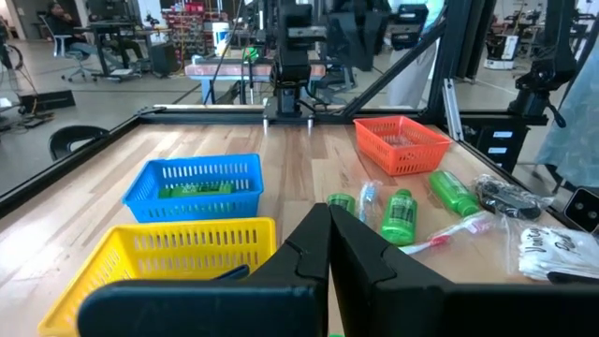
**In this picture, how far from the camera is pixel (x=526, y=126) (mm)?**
Approximately 798 millimetres.

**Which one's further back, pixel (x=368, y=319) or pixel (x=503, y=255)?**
Pixel (x=503, y=255).

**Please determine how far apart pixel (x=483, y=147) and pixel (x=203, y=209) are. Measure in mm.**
Approximately 777 millimetres.

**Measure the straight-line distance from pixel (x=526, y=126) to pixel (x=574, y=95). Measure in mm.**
Approximately 2083 millimetres.

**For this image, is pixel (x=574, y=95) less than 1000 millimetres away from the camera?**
No.

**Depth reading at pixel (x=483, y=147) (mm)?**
Approximately 822 millimetres.

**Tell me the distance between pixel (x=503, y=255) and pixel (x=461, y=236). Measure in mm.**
Approximately 47 millimetres.

